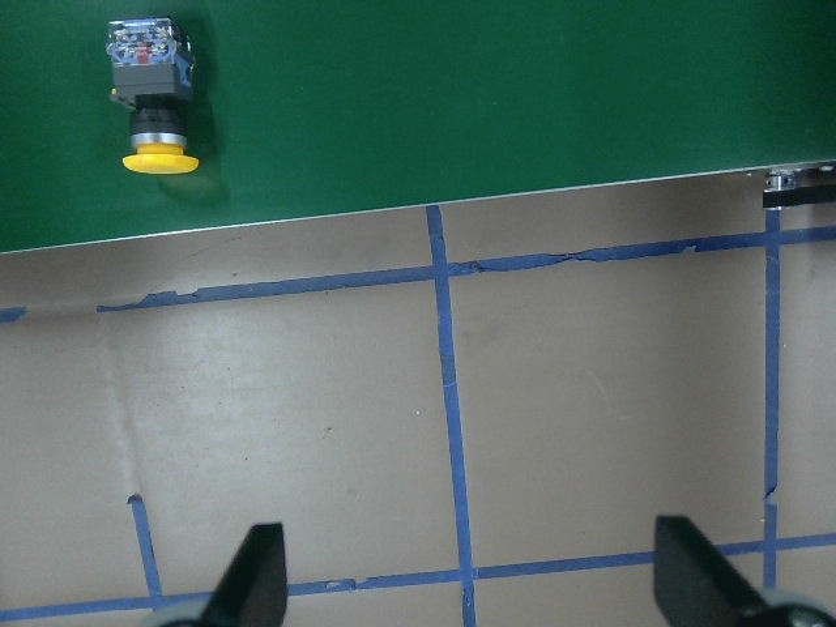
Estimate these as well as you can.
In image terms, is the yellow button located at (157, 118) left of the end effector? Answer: Yes.
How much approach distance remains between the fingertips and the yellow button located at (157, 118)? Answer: About 193 millimeters, forward only.
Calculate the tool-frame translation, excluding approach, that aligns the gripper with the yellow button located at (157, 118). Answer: The gripper should go 159 millimeters to the left and 146 millimeters up.
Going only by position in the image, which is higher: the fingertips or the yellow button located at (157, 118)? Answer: The yellow button located at (157, 118) is higher in the image.
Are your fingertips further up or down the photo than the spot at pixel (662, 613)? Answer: The fingertips are further up in the photo.
